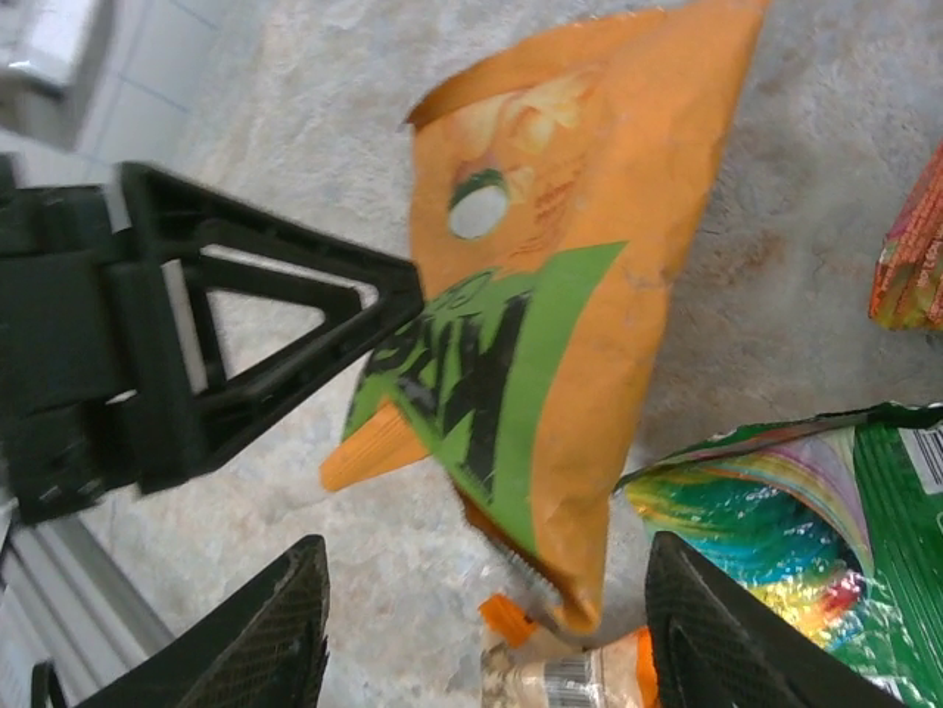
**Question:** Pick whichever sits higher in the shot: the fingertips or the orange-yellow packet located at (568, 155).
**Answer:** the orange-yellow packet located at (568, 155)

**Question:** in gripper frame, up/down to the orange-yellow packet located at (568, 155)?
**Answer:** up by 0.052 m

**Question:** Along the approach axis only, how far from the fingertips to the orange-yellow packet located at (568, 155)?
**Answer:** approx. 0.102 m

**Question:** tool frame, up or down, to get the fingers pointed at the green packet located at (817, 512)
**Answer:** down

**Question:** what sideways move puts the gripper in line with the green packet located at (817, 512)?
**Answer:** right by 0.082 m

